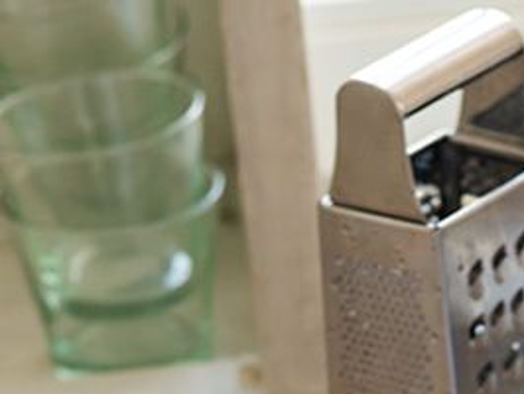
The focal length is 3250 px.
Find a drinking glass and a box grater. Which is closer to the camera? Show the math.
Drinking glass: pixel (127, 286), depth ≈ 139.5 cm
Box grater: pixel (456, 365), depth ≈ 116.1 cm
Compare the depths: 116.1 < 139.5
Closer to the camera: box grater
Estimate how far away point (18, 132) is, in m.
1.358
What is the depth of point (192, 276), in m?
1.396
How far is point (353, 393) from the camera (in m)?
1.191
